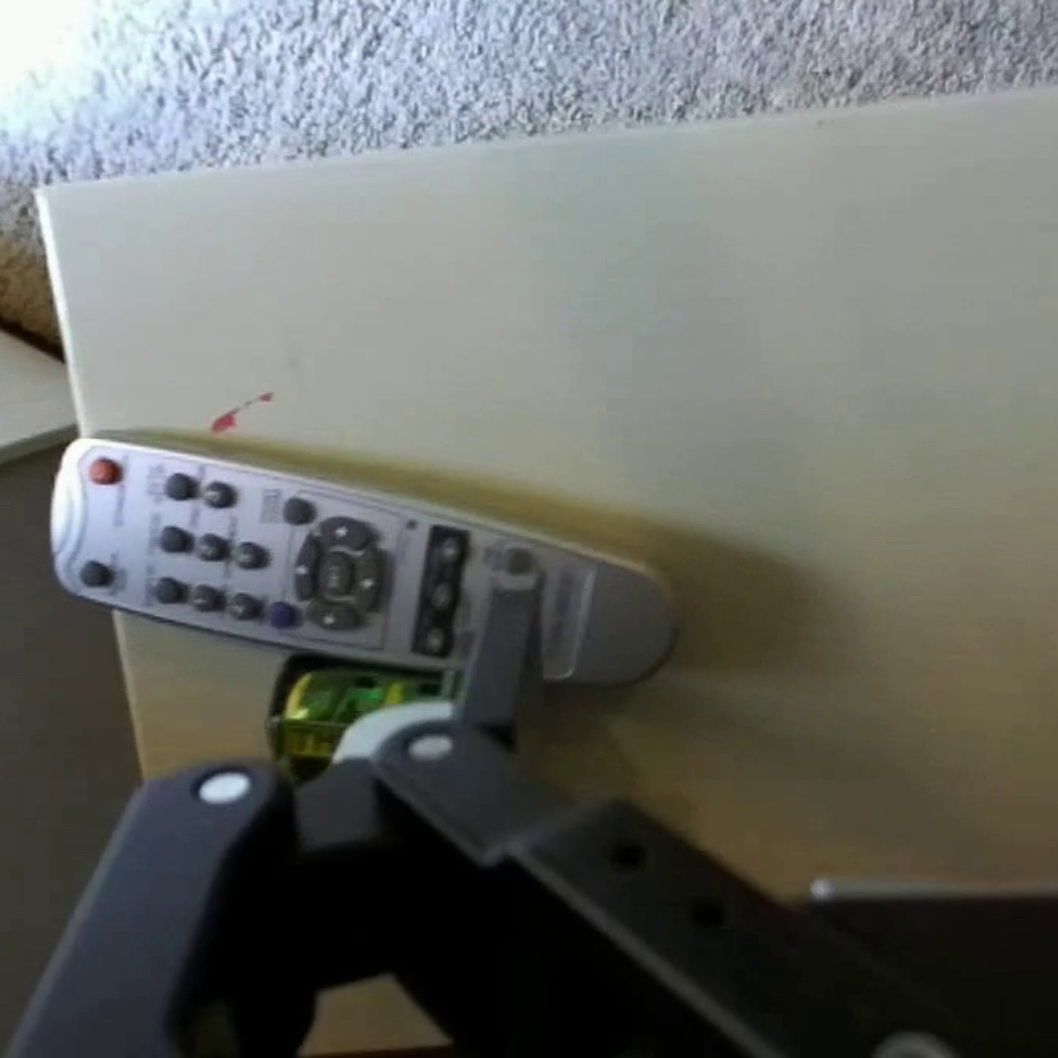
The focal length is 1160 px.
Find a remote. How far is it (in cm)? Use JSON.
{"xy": [227, 545], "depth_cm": 29.8}
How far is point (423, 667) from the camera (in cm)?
30.2
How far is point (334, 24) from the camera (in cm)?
101.5
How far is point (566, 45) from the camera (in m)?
1.001
